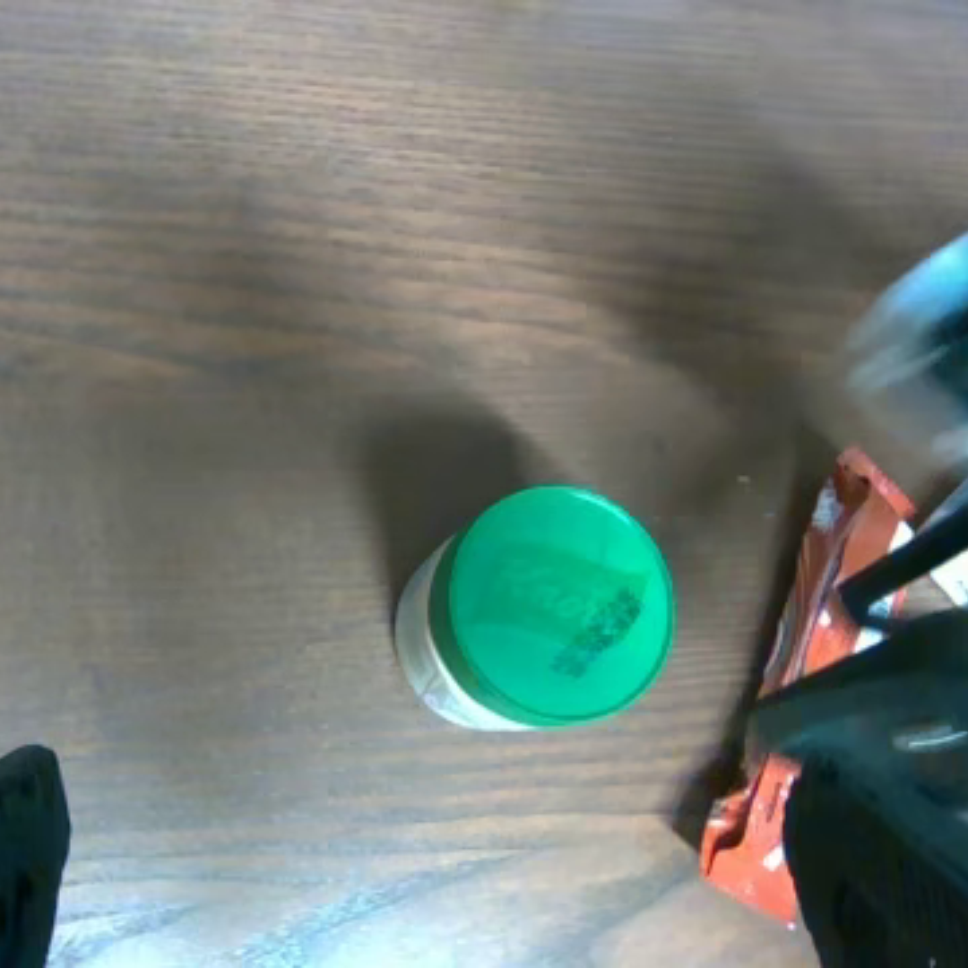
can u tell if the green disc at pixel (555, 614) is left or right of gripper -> right
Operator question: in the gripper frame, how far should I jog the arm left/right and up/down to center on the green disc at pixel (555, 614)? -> 37 millimeters right; 63 millimeters down
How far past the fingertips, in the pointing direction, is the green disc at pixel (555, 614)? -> 127 millimeters
